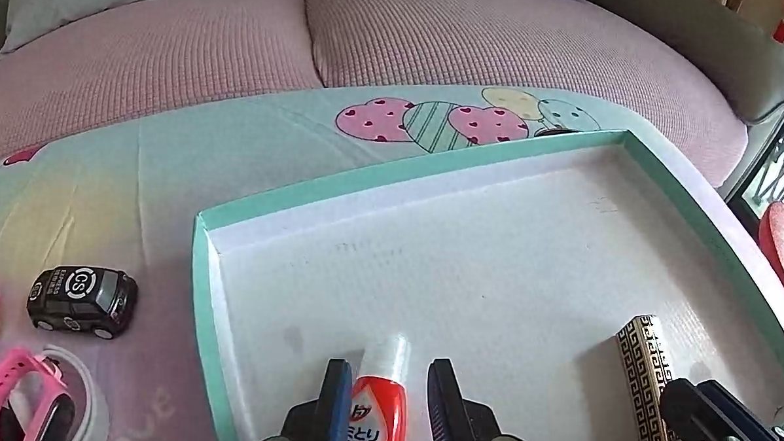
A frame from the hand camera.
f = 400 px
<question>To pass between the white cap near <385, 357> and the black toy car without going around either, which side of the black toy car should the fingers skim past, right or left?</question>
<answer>right</answer>
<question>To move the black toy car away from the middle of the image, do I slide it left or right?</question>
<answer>left</answer>
